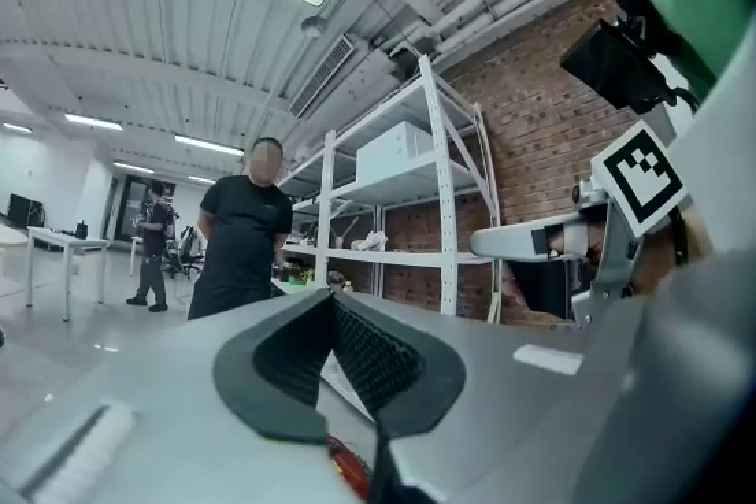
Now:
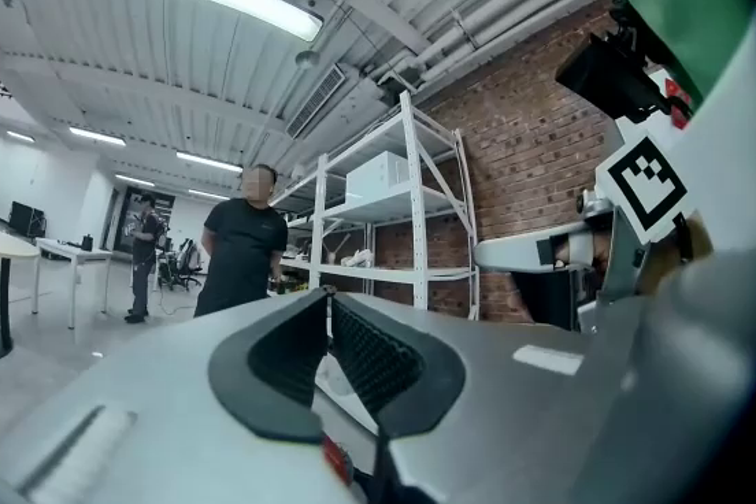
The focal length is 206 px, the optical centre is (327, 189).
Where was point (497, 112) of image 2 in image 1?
[518, 87]
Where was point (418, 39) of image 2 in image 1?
[432, 9]
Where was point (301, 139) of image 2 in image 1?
[306, 118]
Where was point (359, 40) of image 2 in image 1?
[371, 7]
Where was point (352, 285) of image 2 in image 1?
[361, 272]
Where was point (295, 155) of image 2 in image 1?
[298, 136]
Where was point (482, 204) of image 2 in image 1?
[505, 183]
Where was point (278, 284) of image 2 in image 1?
[282, 271]
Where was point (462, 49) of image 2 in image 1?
[480, 20]
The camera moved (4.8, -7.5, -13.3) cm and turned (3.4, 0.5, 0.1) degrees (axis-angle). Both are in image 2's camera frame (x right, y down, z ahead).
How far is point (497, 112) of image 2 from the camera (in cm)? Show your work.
Match in image 1: (518, 87)
Lens distortion: too large to triangulate
Depth ~ 117.6 cm
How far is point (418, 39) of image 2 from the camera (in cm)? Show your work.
Match in image 1: (432, 9)
Lens distortion: too large to triangulate
Depth ~ 145.4 cm
